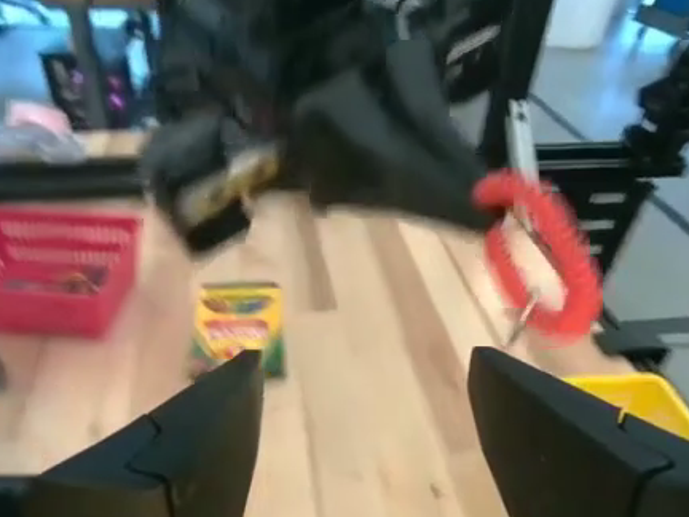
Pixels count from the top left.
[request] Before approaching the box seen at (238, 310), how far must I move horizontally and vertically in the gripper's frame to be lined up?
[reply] The in-plane displacement from the gripper axis to the box seen at (238, 310) amounts to 8.6 centimeters to the left and 12.0 centimeters down.
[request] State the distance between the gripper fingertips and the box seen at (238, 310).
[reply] I'd put it at 34.7 centimeters.
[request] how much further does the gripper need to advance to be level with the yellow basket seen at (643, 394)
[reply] 19.9 centimeters from the fingertips.
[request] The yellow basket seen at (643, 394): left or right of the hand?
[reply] Right, as far as I can tell.
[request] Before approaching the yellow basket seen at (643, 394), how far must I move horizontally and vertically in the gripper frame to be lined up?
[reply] You'd move 20.1 centimeters to the right and 13.2 centimeters down.
